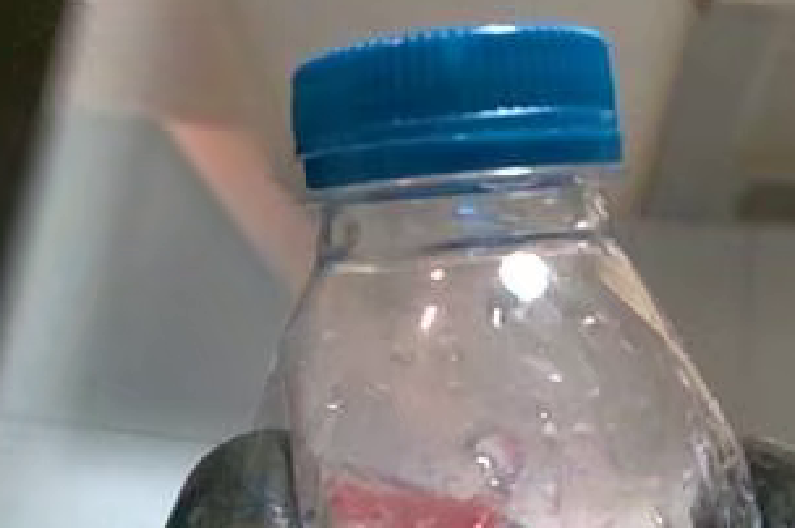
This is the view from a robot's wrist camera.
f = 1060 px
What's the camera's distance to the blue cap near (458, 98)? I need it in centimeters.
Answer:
roughly 8.1cm
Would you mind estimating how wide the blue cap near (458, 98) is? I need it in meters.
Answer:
roughly 0.011m
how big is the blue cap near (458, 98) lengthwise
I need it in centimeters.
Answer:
roughly 2.7cm
